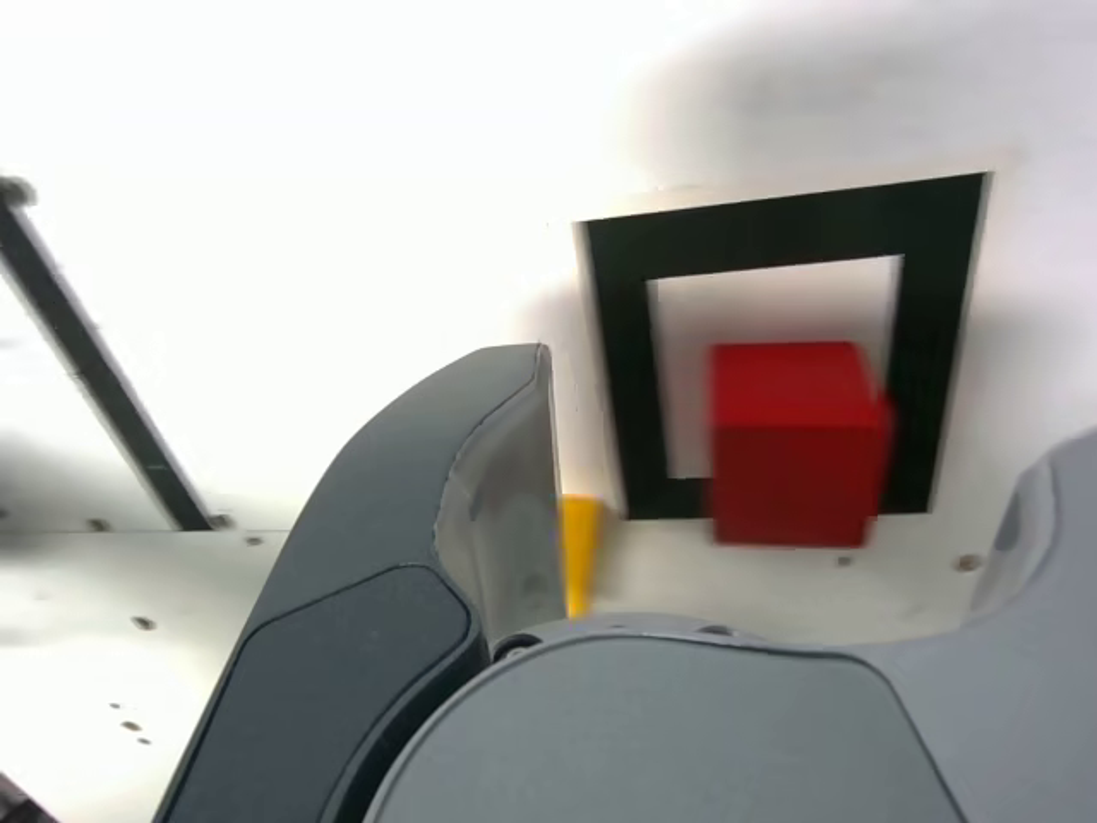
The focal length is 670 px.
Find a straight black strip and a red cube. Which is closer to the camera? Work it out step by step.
Straight black strip: pixel (36, 278), depth ~ 21.8 cm
Red cube: pixel (801, 420), depth ~ 15.8 cm
Compare the depths: 15.8 < 21.8
Closer to the camera: red cube
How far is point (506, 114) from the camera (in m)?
0.165
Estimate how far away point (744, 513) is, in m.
0.175
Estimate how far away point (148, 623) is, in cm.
32.6
